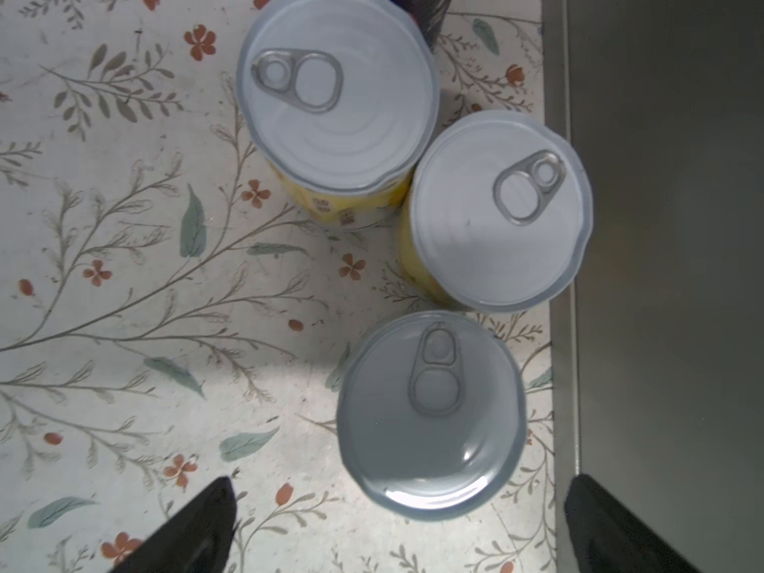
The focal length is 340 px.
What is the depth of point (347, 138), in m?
0.127
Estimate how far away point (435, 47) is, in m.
0.194
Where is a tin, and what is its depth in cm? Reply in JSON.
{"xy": [338, 86], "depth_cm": 12.6}
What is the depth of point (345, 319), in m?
0.186
